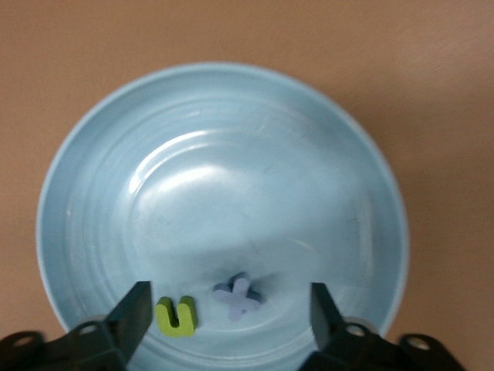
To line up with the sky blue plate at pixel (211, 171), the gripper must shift left.
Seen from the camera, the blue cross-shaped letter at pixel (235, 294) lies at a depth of 184 mm.
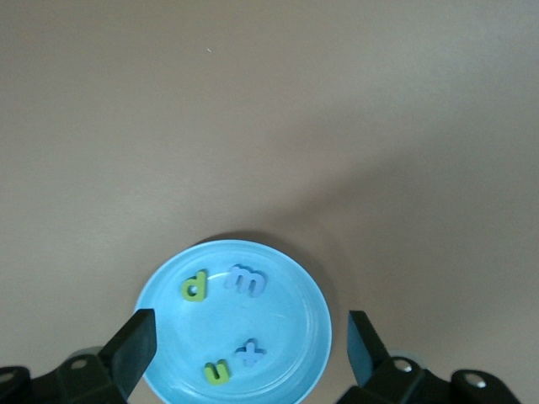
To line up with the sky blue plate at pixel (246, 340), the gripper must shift left.
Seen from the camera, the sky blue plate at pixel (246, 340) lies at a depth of 350 mm.
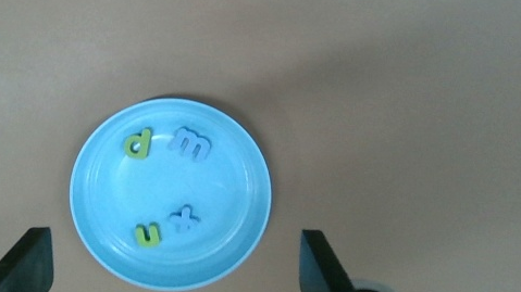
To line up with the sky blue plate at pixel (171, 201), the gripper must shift left.
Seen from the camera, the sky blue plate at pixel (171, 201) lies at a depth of 442 mm.
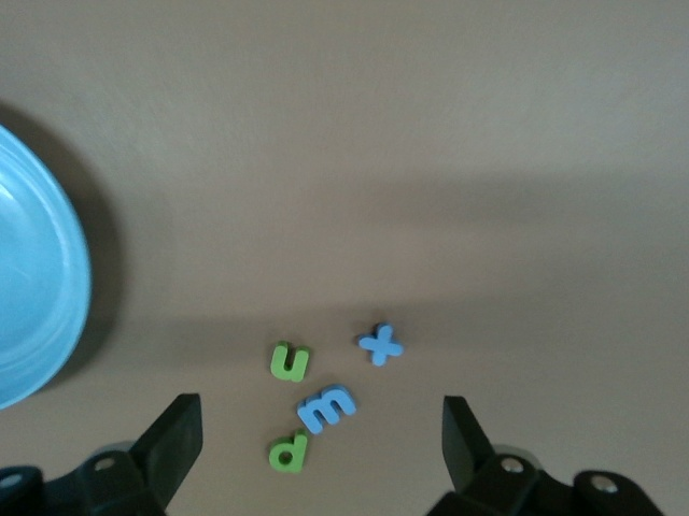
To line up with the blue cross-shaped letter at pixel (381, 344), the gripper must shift right.
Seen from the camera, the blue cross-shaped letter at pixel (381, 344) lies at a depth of 280 mm.
